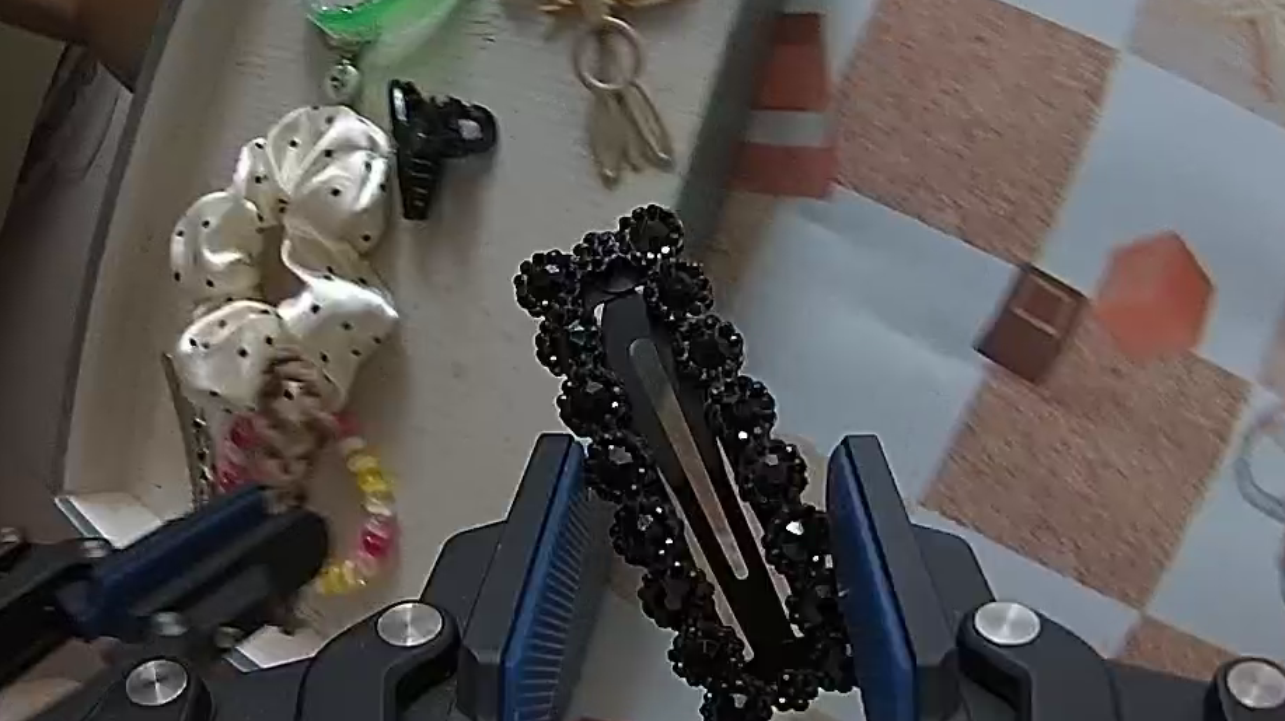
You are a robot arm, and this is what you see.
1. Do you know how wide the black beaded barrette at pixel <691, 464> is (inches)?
I'd say 1.0 in.
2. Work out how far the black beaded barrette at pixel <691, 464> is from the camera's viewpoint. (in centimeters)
The black beaded barrette at pixel <691, 464> sits about 11.9 cm away.
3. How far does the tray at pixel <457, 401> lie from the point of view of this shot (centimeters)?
About 23.8 cm from the camera.
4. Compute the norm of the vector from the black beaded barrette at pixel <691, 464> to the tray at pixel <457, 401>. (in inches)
The distance is about 5.5 in.
